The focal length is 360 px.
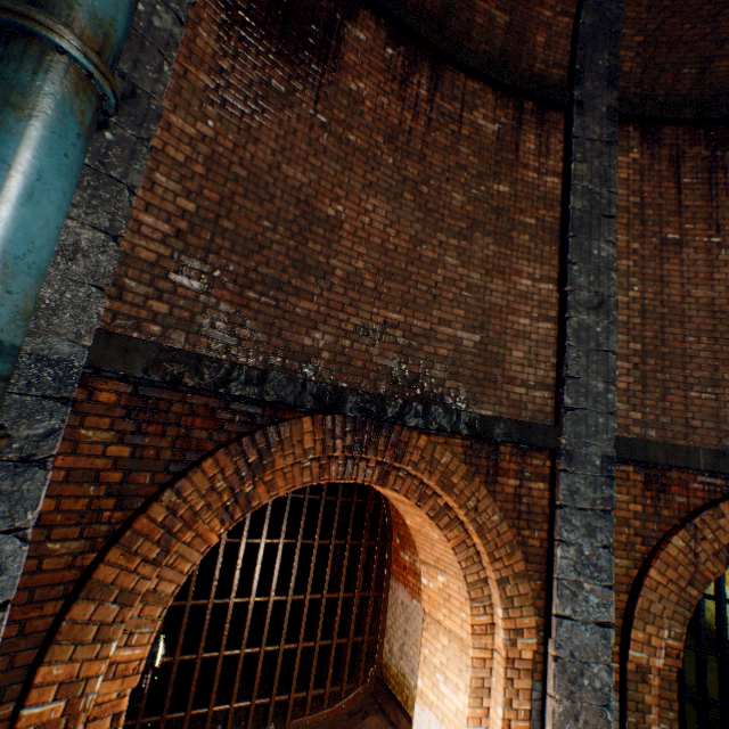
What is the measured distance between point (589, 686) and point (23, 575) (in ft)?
17.1

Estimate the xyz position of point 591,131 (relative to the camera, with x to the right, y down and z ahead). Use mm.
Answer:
(3254, -3335, 5219)

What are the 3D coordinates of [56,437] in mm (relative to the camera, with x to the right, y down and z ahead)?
(-1914, 456, 2264)

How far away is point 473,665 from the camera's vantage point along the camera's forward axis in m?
3.96

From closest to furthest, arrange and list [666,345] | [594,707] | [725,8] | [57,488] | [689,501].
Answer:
[57,488] → [594,707] → [689,501] → [666,345] → [725,8]

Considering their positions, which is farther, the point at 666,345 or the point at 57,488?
the point at 666,345

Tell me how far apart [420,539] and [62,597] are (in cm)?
358

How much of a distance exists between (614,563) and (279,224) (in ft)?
17.6

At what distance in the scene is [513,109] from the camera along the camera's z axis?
17.4 ft

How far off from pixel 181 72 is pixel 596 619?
6711 millimetres

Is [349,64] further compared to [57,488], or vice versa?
[349,64]

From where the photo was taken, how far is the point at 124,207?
257cm

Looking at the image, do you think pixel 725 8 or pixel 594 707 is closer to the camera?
pixel 594 707

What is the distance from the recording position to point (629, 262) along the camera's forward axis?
16.6 feet

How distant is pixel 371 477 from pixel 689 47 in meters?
8.00

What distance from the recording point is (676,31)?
5625mm

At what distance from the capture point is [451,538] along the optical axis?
4098 mm

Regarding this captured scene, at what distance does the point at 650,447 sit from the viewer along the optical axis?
4.45m

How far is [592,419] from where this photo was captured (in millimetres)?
4414

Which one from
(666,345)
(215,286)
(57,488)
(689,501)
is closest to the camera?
(57,488)

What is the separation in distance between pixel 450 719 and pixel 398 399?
359cm

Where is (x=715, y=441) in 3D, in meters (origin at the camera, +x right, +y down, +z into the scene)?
(4.32, 0.95, 4.48)

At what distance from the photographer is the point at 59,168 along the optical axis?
79.1 inches
